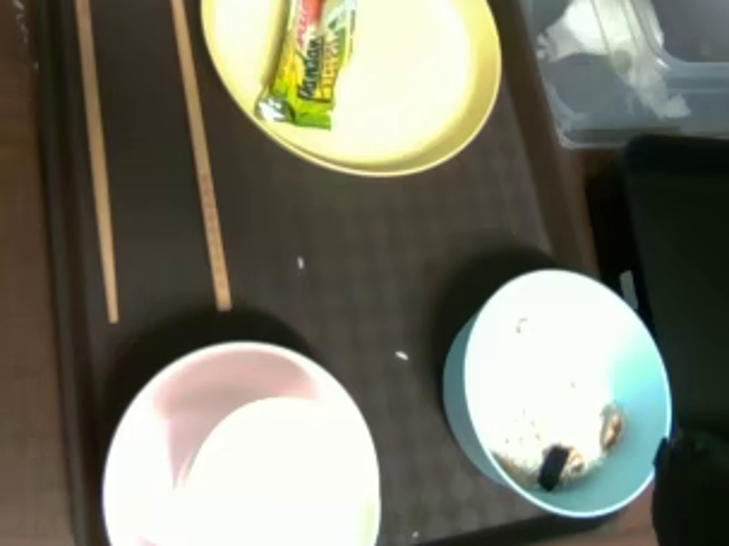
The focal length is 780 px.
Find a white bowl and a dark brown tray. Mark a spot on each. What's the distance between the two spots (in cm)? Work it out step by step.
White bowl: at (229, 391), depth: about 35.0 cm
Dark brown tray: at (368, 257), depth: about 42.5 cm
Gap in the image plane: about 9.0 cm
Depth gap = 42.5 - 35.0 = 7.5 cm
Total distance = sqrt(gap in the image plane^2 + depth gap^2) = sqrt(9.0^2 + 7.5^2) = 11.7 cm
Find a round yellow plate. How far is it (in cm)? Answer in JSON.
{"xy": [420, 77], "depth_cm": 47.0}
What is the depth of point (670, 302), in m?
0.472
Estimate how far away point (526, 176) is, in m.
0.472
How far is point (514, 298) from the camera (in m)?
0.421
